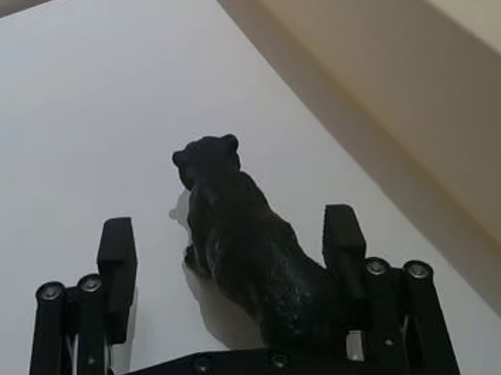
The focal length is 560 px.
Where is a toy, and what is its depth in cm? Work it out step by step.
Location: (246, 249)
Endpoints: (216, 282), (292, 230)
Span in the image = sqrt((292 - 216)^2 + (282 - 230)^2) = 92 px
True span ≈ 2.6 cm
Depth = focal length * true span / span in the image = 560 * 2.6 / 92 = 15.8 cm
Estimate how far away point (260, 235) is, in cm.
15.7
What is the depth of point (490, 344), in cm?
17.7
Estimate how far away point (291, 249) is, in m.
0.15
